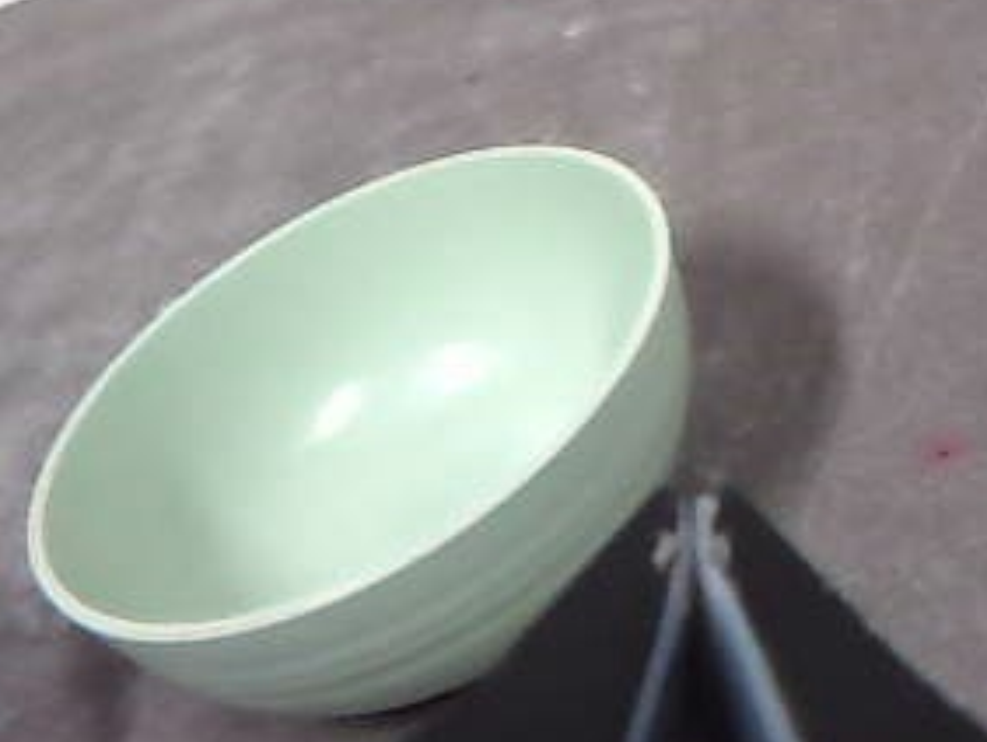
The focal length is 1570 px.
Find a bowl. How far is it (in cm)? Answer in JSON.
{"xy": [362, 453], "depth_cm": 36.7}
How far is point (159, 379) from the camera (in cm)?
35.3
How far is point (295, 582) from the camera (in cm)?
34.4
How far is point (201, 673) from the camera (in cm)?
26.0
